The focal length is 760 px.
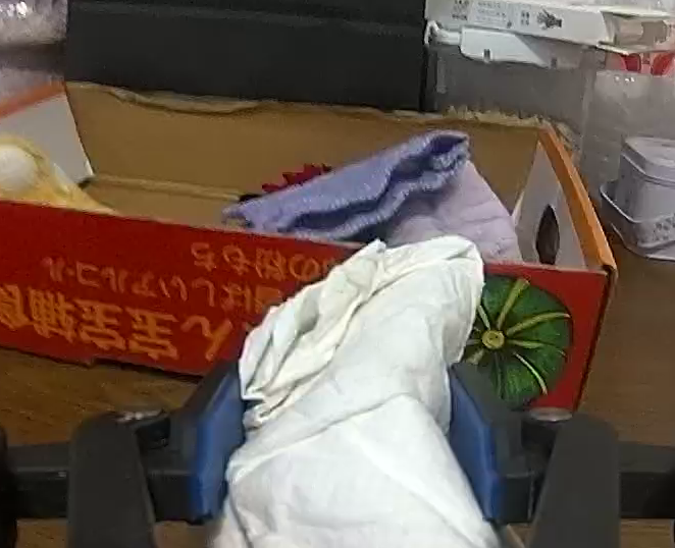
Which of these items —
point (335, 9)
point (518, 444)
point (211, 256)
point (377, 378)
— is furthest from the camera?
point (335, 9)

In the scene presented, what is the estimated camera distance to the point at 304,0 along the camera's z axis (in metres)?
0.46

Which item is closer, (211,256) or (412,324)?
(412,324)

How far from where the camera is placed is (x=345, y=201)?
28.9 cm

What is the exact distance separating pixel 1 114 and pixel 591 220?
33.6 centimetres

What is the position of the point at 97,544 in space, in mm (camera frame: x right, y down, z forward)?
(-23, 27, 68)

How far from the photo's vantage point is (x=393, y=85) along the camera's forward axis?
46.7cm

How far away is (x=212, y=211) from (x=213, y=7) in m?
0.14

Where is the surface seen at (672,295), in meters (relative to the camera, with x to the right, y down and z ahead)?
(0.191, 0.015, 0.403)

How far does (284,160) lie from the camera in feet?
1.59

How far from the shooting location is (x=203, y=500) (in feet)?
0.31

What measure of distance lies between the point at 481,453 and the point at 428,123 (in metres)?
0.38

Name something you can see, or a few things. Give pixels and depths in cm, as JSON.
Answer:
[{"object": "crumpled white paper wad", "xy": [358, 384], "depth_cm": 12.0}]

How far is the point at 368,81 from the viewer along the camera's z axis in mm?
469

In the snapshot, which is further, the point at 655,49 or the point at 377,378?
the point at 655,49

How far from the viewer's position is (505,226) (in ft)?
0.99

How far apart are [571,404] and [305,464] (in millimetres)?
191

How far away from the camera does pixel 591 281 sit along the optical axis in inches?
9.72
